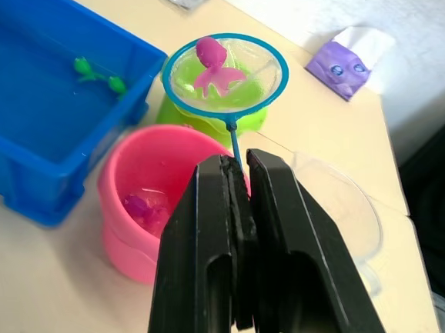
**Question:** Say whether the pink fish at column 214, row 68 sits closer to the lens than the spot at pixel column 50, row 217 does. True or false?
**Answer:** true

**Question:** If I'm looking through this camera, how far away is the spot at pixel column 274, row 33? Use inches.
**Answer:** Maybe 28.5 inches.

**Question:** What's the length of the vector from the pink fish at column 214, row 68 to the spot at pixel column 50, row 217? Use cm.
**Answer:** That's roughly 18.4 centimeters.

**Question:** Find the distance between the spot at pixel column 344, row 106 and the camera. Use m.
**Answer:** Estimated at 0.661 meters.

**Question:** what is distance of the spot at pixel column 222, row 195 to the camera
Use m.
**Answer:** Approximately 0.068 meters.

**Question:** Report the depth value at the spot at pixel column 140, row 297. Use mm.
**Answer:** It's about 248 millimeters away.

